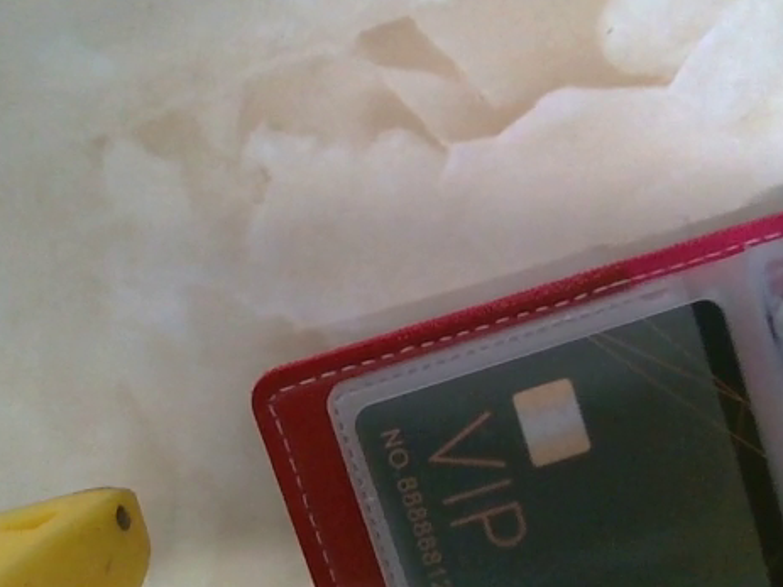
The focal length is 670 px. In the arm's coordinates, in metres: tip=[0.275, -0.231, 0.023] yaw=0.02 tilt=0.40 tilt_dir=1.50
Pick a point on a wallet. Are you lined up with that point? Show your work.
Wallet: at (562, 481)
Where the gripper would land: (476, 526)
Gap right in the image ≈ 0.012 m
Gap up in the image ≈ 0.007 m
Image right, in the arm's axes = (cos(yaw), sin(yaw)) = (cos(0.02), sin(0.02)) = (1.000, 0.020)
Image up, in the arm's axes = (-sin(yaw), cos(yaw)) = (-0.020, 1.000)
Move = gap right * image right + gap up * image up = 0.012 * (1.000, 0.020) + 0.007 * (-0.020, 1.000) = (0.012, 0.007) m
Target = tip + move = (0.275, -0.231) + (0.012, 0.007) = (0.287, -0.224) m
Length of the move = sqrt(0.012^2 + 0.007^2) = 0.014 m
Lined up (within 0.02 m)? 0.014 < 0.02, so yes
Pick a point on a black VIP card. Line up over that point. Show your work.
Black VIP card: at (580, 508)
Where the gripper would land: (476, 526)
Gap right in the image ≈ 0.015 m
Gap up in the image ≈ 0.003 m
Image right, in the arm's axes = (cos(yaw), sin(yaw)) = (cos(0.02), sin(0.02)) = (1.000, 0.020)
Image up, in the arm's axes = (-sin(yaw), cos(yaw)) = (-0.020, 1.000)
Move = gap right * image right + gap up * image up = 0.015 * (1.000, 0.020) + 0.003 * (-0.020, 1.000) = (0.015, 0.003) m
Target = tip + move = (0.275, -0.231) + (0.015, 0.003) = (0.290, -0.228) m
Length of the move = sqrt(0.015^2 + 0.003^2) = 0.015 m
Already lined up (within 0.02 m)? 0.015 < 0.02, so yes
